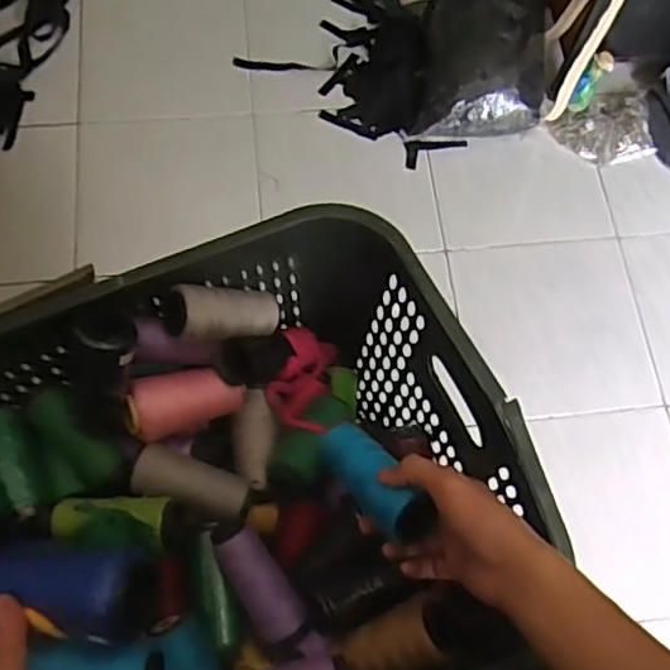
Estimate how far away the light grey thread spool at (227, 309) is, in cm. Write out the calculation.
Edge pixels: (161, 312), (280, 312)
Actual span ~ 11.3 cm
Apparent span = 280 - 161 = 119 px
Focal length ~ 720 px
Depth = focal length * actual span / apparent span = 720 * 11.3 / 119 = 68.4 cm
